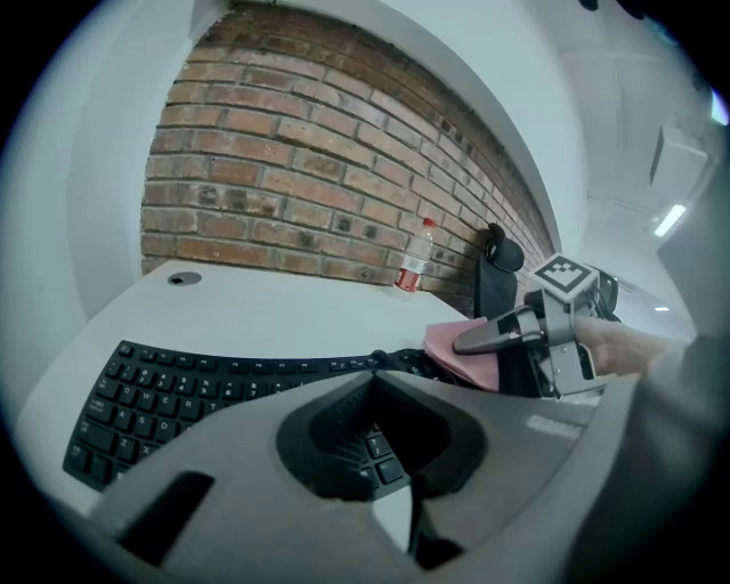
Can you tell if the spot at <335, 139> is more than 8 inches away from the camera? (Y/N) Y.
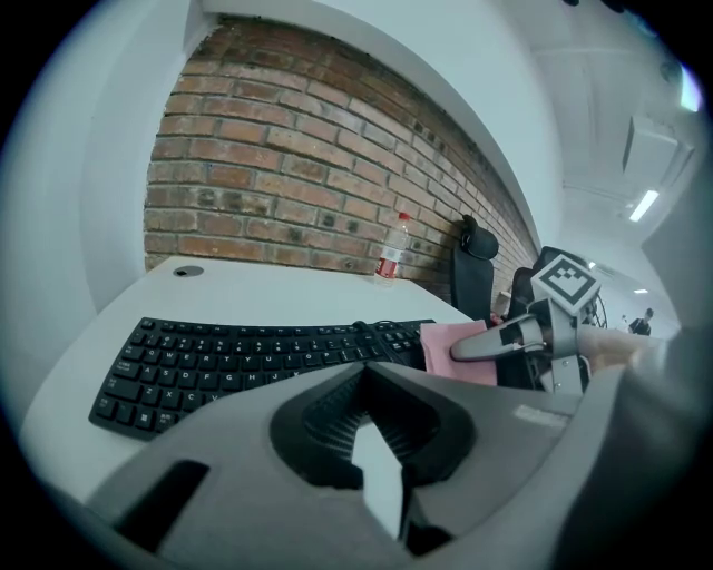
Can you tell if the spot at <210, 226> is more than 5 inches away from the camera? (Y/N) Y.
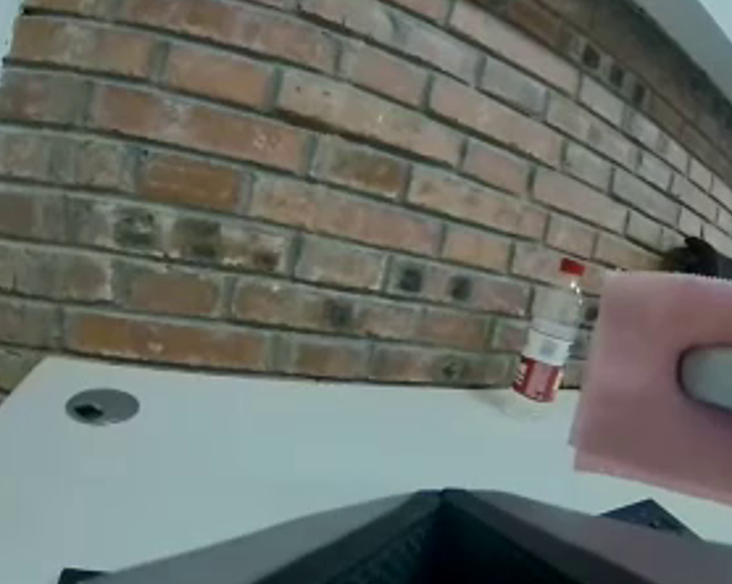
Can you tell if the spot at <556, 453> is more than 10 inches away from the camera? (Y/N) Y.
